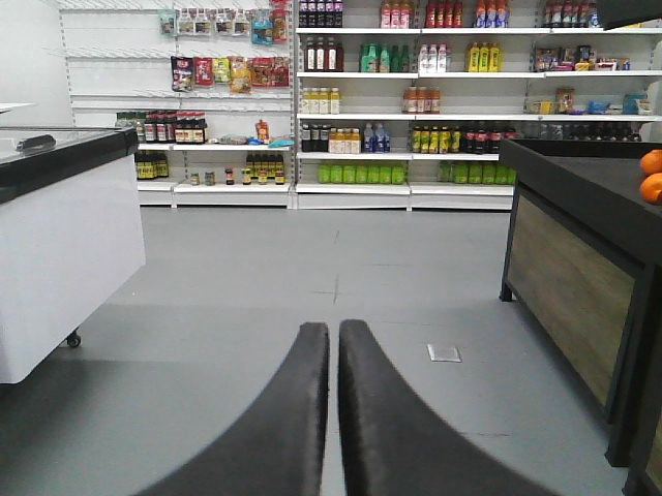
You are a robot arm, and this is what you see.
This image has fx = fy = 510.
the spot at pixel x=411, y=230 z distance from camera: 3.45 metres.
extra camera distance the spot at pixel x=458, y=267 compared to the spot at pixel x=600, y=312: 1.34 metres.
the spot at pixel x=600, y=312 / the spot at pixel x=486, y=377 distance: 0.49 metres.
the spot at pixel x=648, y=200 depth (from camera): 1.39 metres.
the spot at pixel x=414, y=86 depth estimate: 4.02 metres.
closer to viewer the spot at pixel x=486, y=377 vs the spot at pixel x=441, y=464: The spot at pixel x=441, y=464.
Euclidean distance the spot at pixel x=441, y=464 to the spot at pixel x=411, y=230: 3.42 metres.
